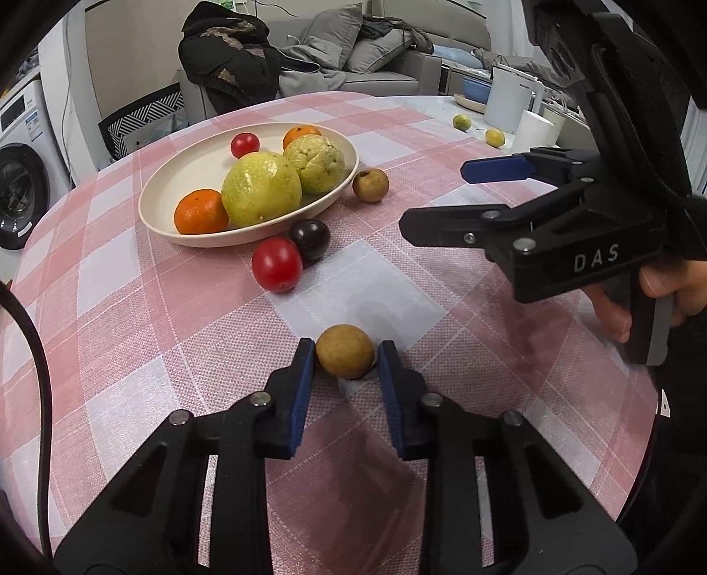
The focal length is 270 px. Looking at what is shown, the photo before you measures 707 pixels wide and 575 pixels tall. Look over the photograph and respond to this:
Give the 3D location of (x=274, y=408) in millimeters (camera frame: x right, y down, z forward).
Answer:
(-22, 40, 74)

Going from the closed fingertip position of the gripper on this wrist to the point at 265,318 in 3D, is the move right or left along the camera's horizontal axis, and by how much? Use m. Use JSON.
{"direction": "left", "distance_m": 0.044}

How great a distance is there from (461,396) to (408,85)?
1577mm

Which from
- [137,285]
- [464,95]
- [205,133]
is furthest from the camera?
[464,95]

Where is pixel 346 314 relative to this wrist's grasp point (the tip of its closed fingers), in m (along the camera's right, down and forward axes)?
(0.000, -0.014, 0.017)

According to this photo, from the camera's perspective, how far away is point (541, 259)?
0.206 ft

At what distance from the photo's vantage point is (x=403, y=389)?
0.271 ft

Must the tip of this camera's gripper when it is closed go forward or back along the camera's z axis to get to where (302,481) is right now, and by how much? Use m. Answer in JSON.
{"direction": "back", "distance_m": 0.039}

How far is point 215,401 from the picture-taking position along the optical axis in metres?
0.112

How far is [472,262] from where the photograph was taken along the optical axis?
175mm

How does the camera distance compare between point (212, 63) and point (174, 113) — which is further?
point (174, 113)

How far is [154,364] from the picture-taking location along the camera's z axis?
119mm

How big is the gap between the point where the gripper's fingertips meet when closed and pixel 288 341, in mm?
30

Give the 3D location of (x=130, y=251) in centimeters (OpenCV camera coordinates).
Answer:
(-18.1, -2.1, 17.3)

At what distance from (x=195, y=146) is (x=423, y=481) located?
1.114ft

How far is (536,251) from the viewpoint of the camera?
0.062m

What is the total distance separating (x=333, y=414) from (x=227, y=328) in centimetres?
7.3

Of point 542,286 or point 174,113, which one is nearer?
point 542,286

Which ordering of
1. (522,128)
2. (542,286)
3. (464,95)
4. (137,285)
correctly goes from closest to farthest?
1. (542,286)
2. (137,285)
3. (522,128)
4. (464,95)

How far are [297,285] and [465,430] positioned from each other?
12.1 centimetres

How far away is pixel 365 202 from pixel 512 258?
0.159 m

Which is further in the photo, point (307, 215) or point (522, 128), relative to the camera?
point (522, 128)

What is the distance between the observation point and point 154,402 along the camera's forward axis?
106 millimetres

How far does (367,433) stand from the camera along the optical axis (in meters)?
0.107

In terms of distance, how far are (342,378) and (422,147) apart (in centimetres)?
28.0

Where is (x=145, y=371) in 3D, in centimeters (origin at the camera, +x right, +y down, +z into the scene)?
(-11.4, 5.3, 11.5)

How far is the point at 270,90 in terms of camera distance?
30.88 inches
